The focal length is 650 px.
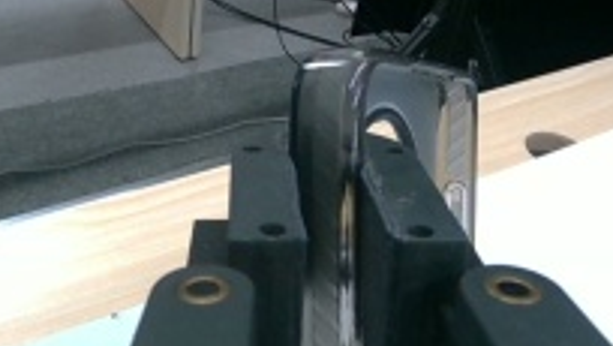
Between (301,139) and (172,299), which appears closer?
(172,299)

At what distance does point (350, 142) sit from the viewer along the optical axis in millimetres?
100

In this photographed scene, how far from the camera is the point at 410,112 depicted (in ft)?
0.383

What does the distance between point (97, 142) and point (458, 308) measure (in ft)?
4.815

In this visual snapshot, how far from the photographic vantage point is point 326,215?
100mm

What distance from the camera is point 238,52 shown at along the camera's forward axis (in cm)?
185.7

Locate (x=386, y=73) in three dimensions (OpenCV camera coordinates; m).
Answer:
(0.013, -0.017, 0.111)

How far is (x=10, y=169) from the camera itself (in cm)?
134.1

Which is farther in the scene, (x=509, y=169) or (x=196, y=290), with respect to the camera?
(x=509, y=169)

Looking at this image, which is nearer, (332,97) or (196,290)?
(196,290)

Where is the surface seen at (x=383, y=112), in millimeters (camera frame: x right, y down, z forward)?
(13, -10, 112)

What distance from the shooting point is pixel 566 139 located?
0.514 meters

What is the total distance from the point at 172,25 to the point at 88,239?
1495 millimetres

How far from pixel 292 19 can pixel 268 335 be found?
202.0 cm

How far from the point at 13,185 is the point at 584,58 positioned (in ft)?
3.932

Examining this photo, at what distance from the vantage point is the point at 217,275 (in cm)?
7.4

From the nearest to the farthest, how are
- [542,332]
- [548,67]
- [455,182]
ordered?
[542,332], [455,182], [548,67]

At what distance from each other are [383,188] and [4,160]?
1.432m

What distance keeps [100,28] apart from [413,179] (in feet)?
6.300

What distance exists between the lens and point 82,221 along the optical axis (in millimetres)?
373

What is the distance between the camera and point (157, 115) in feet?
5.139

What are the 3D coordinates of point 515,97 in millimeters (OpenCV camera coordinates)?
(173, -63, 554)

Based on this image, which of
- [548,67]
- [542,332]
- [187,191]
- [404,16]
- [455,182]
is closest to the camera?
[542,332]
